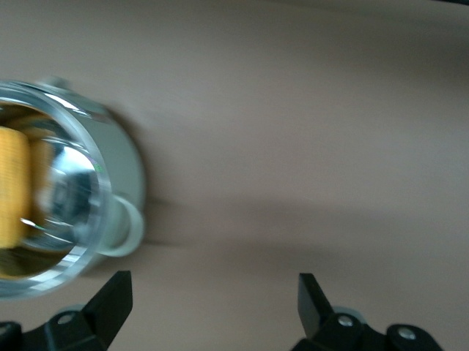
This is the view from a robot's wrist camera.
Should the arm shift up or down, in the image from its camera, to be aimed at the corn at pixel column 15, row 172?
up

How far must the jaws travel forward to reach the level of the corn at pixel column 15, row 172, in centimeters?
16.6 centimeters

Whether the corn at pixel column 15, row 172 is to the gripper's right.
nope

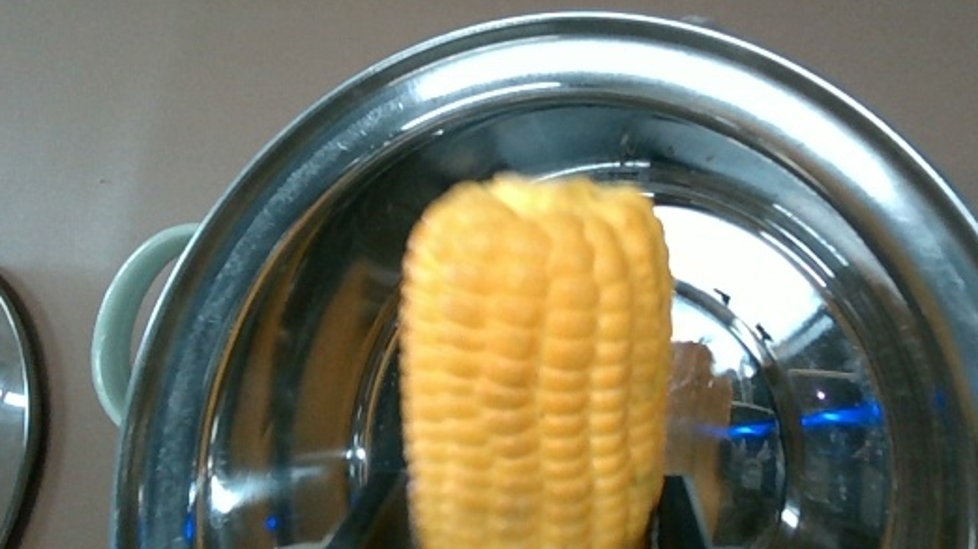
Should the arm shift up or down, in the image from its camera, to be aimed at the corn at pixel column 536, row 283?
up

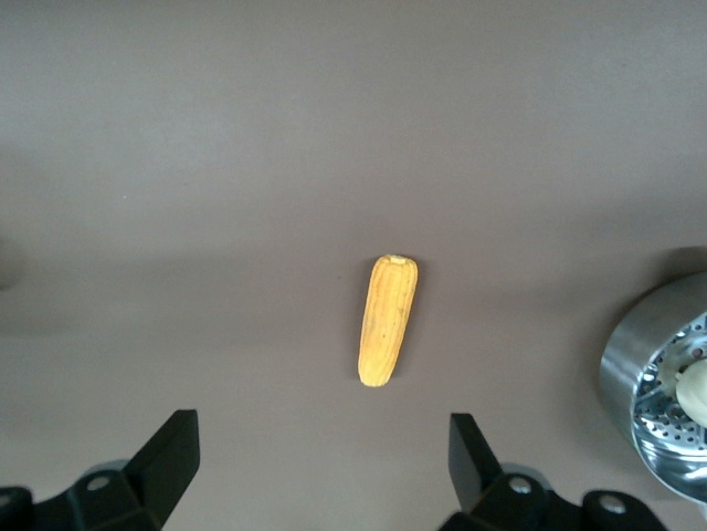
Should the arm shift up or down, in the image from its camera, to be aimed at the corn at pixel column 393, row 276?
up

